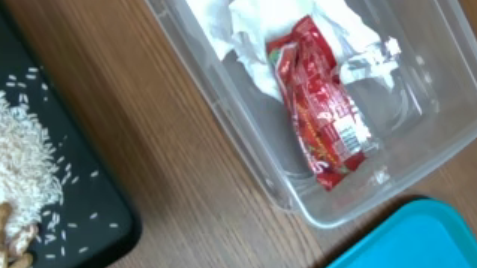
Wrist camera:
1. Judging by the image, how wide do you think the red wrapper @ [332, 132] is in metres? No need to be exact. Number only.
0.05
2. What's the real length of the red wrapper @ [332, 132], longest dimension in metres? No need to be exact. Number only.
0.12
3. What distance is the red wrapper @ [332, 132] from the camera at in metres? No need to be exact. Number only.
0.40
